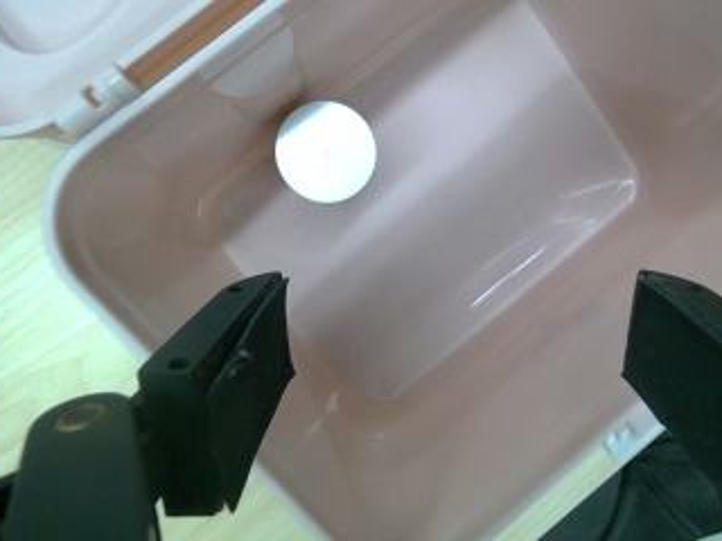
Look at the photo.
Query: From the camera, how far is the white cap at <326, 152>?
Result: Approx. 19.6 cm
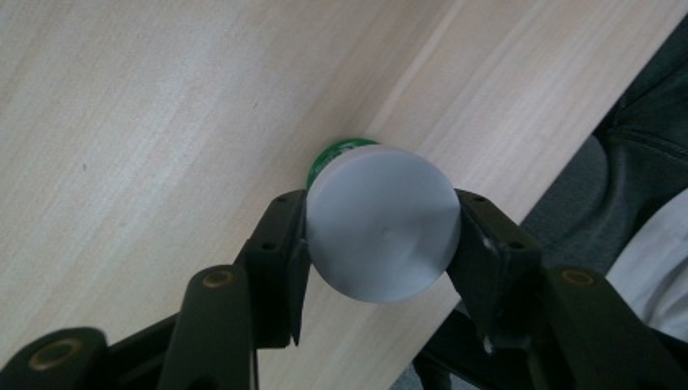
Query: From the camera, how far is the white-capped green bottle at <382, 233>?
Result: Approx. 8.9 cm
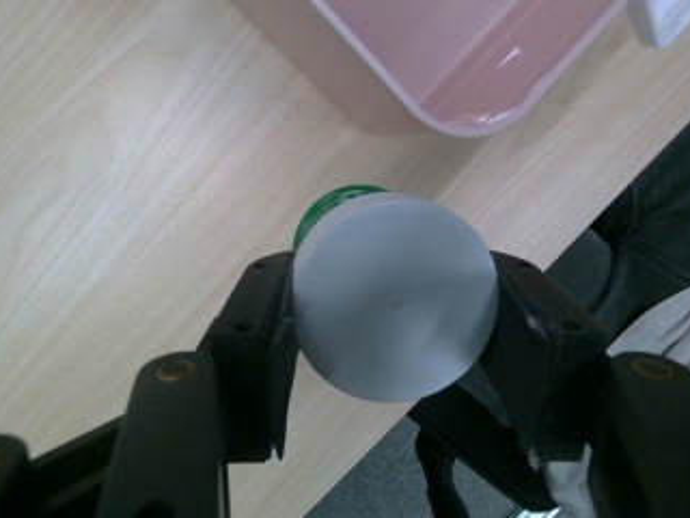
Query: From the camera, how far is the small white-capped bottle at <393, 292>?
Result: Approx. 8.9 cm
